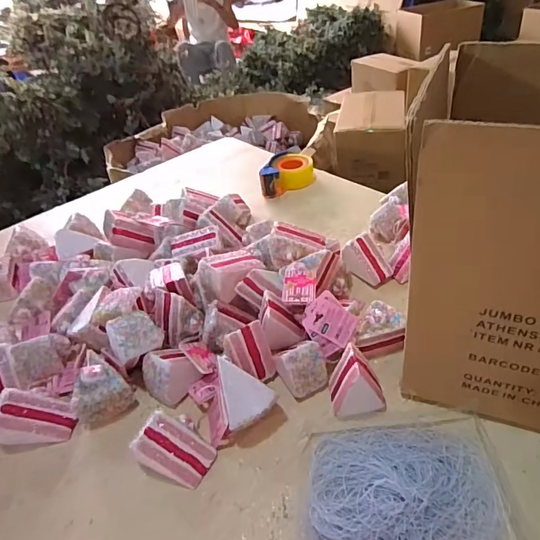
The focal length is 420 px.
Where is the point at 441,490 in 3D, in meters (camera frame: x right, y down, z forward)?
(0.184, 0.235, 0.422)

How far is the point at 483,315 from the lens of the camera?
0.394 m

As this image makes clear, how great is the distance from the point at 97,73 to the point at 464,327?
2647mm

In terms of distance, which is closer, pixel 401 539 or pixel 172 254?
pixel 401 539

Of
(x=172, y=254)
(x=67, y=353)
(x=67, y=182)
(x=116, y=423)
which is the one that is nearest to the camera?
(x=116, y=423)

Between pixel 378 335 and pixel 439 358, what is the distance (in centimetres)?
12.1

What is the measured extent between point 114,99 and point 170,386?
234.0cm

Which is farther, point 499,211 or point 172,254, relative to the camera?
point 172,254

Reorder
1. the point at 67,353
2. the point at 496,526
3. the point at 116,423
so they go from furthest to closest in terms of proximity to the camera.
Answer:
the point at 67,353, the point at 116,423, the point at 496,526

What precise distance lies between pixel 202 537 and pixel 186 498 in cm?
4.7

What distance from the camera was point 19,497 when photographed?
20.75 inches

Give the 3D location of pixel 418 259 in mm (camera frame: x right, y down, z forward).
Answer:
(148, -9, 399)

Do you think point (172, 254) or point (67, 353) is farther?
point (172, 254)

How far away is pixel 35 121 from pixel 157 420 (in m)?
2.299

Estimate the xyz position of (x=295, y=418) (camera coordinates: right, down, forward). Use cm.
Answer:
(3.6, 19.3, 54.2)

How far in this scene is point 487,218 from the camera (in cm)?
39.6

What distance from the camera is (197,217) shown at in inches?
34.25

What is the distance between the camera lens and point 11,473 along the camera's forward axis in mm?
558

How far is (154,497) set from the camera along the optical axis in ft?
1.630

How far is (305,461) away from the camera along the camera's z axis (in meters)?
0.491

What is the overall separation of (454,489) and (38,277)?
2.372 feet

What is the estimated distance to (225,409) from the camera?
510 millimetres

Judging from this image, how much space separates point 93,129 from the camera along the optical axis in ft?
8.248
